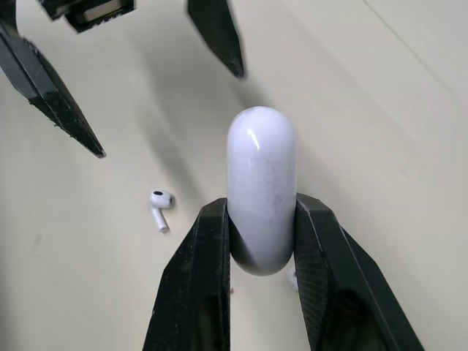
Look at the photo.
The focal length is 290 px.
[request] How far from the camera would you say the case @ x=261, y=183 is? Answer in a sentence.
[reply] The camera sees the case @ x=261, y=183 at a depth of 77 millimeters.
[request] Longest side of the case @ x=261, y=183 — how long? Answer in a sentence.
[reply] Measured along its longest side, the case @ x=261, y=183 is about 49 millimeters.
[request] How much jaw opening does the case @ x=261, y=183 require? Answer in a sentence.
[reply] The width of the case @ x=261, y=183 is 20 millimeters.
